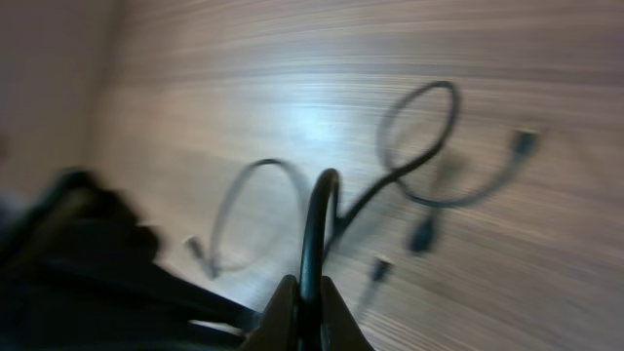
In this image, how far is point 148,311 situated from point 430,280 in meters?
0.303

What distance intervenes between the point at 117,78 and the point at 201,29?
0.309 meters

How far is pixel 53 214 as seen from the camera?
0.127 meters

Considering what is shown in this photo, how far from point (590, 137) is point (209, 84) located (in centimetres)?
54.0

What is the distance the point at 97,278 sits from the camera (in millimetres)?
112

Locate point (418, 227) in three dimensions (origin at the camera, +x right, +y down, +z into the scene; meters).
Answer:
(0.123, 0.059, 0.353)

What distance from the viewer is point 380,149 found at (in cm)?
38.6

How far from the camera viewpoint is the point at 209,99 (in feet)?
1.870

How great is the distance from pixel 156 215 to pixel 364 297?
1.463 ft

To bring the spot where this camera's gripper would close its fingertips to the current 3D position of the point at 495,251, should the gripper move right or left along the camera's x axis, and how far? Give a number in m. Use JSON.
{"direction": "right", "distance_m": 0.186}

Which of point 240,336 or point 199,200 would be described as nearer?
point 240,336

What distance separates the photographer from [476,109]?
1.092ft

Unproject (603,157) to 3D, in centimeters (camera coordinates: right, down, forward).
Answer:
(25.9, -1.5, 27.5)

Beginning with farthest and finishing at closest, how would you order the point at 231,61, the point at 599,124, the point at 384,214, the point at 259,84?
the point at 231,61 → the point at 259,84 → the point at 384,214 → the point at 599,124

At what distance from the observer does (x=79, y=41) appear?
761mm

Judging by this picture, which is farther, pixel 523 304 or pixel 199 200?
pixel 199 200

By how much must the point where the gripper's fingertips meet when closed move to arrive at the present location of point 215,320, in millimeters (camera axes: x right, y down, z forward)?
(-35, 21, 25)

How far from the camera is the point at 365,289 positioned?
380 millimetres

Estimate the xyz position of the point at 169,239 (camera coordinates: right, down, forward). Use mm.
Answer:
(-262, 121, 592)

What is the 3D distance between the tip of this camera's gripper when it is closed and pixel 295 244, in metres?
0.350

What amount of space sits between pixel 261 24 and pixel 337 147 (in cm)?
25.9

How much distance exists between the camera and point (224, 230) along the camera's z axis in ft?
1.692

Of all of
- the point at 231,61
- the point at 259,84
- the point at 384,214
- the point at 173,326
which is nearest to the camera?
the point at 173,326

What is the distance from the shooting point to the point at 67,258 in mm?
114

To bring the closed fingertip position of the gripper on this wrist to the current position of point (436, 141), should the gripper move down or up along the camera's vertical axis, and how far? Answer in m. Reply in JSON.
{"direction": "up", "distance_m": 0.072}

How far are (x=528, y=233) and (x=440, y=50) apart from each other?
21.6 cm

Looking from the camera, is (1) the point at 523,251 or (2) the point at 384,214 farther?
(2) the point at 384,214
